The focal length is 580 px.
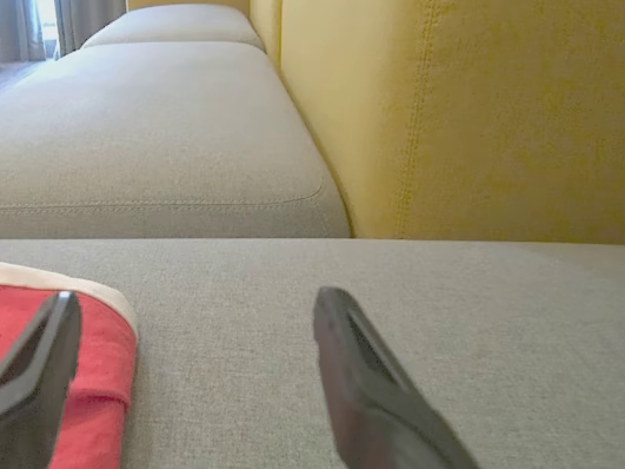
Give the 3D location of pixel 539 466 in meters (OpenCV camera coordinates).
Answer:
(0.088, 0.091, 0.246)

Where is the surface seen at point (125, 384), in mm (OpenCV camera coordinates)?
(-77, 63, 230)

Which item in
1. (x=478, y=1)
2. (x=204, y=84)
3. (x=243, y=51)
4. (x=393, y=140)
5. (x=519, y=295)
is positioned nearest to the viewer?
(x=519, y=295)

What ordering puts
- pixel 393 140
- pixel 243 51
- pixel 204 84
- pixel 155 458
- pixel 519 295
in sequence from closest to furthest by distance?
pixel 155 458
pixel 519 295
pixel 393 140
pixel 204 84
pixel 243 51

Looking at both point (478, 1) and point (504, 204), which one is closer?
point (478, 1)

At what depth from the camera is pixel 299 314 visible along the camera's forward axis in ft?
1.08

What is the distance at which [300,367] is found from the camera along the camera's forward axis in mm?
283

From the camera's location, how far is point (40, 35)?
343.6cm

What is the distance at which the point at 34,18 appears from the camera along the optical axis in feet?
11.14

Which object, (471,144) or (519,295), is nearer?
(519,295)

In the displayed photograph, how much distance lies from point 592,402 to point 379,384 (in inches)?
9.26

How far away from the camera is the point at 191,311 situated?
32.2 cm

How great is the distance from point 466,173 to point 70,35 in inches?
138.37

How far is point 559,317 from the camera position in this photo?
0.35 metres

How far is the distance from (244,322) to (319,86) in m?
0.66

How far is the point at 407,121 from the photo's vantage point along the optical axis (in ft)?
1.88

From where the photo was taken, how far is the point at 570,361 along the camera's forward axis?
1.031ft

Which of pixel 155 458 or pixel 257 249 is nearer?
pixel 155 458

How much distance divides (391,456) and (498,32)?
1.662ft

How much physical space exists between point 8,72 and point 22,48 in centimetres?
38.2

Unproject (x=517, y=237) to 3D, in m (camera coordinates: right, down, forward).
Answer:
(0.192, 0.004, 0.608)

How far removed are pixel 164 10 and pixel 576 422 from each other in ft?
7.89

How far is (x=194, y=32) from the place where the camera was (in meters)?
1.75
